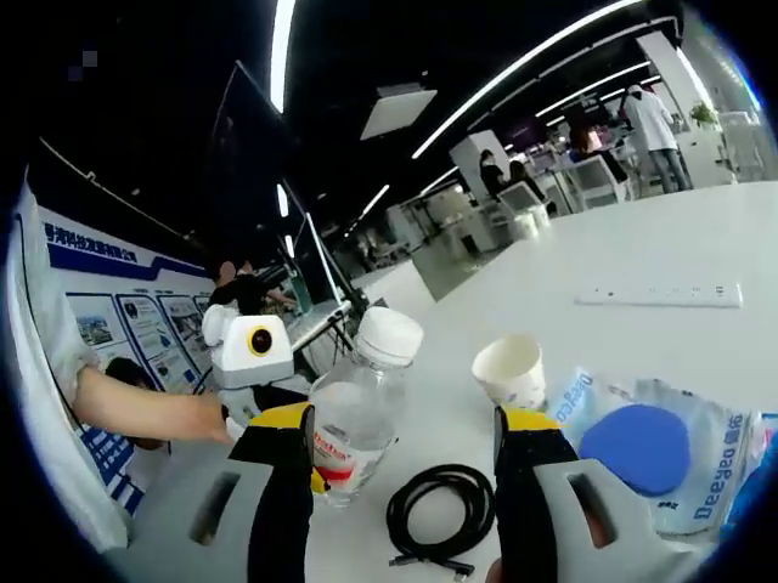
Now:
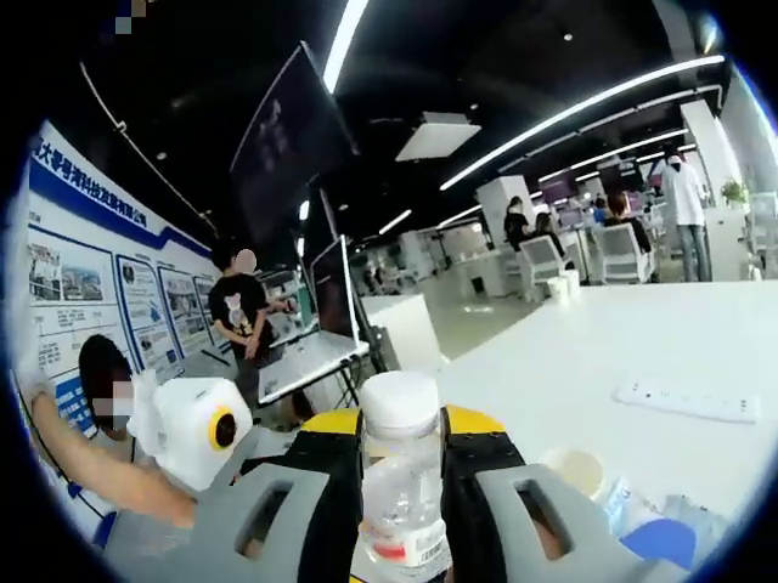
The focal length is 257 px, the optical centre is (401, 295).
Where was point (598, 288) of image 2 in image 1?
[569, 216]
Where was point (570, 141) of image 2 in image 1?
[532, 88]
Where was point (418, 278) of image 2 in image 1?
[411, 249]
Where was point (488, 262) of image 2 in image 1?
[473, 219]
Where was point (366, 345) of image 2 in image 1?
[348, 302]
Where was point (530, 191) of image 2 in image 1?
[503, 144]
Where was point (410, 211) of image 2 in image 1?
[388, 186]
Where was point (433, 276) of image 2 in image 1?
[425, 244]
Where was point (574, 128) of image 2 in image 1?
[533, 75]
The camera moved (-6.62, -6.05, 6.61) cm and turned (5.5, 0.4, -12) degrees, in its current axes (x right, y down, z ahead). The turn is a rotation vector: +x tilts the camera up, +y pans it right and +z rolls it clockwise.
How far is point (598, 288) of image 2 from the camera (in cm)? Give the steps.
In image 1: (569, 216)
Lens distortion: too large to triangulate
Estimated depth ≈ 75.6 cm
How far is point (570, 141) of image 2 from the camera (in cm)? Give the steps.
In image 1: (532, 88)
Lens distortion: too large to triangulate
Estimated depth ≈ 353.4 cm
